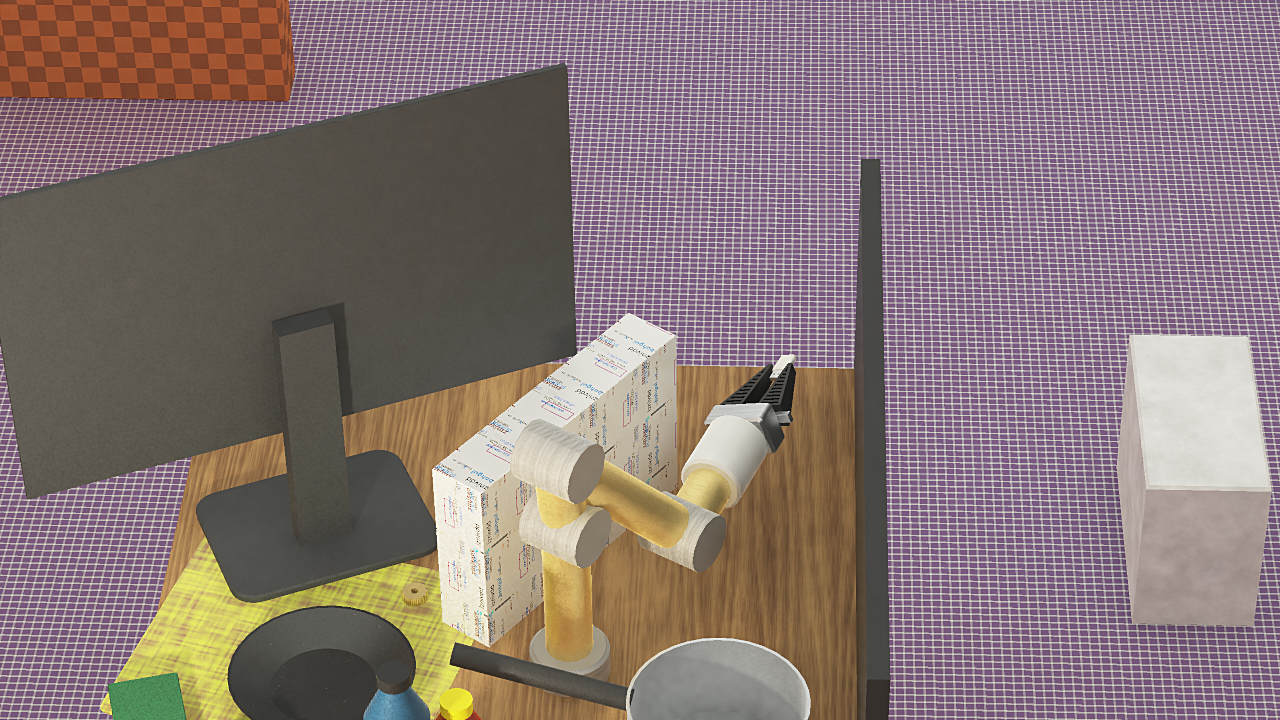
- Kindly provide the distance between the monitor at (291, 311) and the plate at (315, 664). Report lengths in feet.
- 1 ft
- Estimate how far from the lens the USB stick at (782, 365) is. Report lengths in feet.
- 11 ft
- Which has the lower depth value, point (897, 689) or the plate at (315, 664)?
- The plate at (315, 664)
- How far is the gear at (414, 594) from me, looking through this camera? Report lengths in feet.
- 11 ft
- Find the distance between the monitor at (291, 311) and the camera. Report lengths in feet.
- 11 ft
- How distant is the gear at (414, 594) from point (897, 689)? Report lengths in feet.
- 4 ft
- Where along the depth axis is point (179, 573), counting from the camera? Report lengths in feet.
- 11 ft
